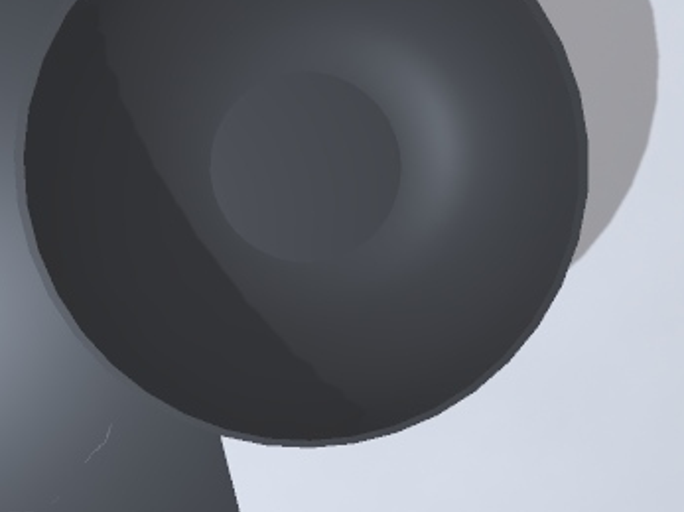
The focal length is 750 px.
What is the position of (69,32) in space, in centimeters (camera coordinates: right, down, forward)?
(-8.2, -6.7, 22.9)

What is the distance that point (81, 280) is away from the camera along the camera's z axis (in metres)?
0.26

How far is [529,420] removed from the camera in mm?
324

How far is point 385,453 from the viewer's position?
0.33 metres

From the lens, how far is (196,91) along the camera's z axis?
276 mm

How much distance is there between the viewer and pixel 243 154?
11.21 inches

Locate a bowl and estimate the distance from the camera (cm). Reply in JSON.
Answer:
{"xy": [302, 174], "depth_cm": 28.7}

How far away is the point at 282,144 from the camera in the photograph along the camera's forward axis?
0.28 meters

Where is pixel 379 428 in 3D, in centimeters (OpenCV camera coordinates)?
(1.3, 6.1, 26.3)

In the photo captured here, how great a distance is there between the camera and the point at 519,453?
1.079 feet

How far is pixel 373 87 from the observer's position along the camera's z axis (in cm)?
27.9

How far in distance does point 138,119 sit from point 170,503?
0.17 metres

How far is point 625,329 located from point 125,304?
0.666ft
